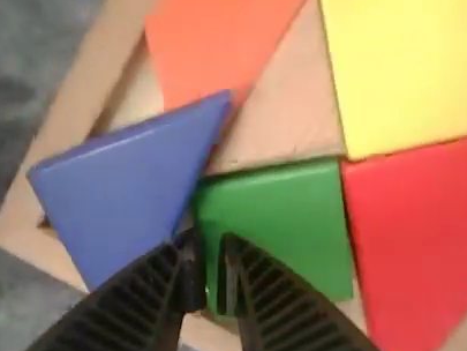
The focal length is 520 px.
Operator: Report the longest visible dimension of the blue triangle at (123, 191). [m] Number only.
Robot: 0.040
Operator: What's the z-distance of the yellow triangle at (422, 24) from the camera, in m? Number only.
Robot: 0.110
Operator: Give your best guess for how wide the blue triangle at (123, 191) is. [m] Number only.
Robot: 0.024
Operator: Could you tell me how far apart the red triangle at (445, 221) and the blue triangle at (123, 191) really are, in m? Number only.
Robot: 0.073
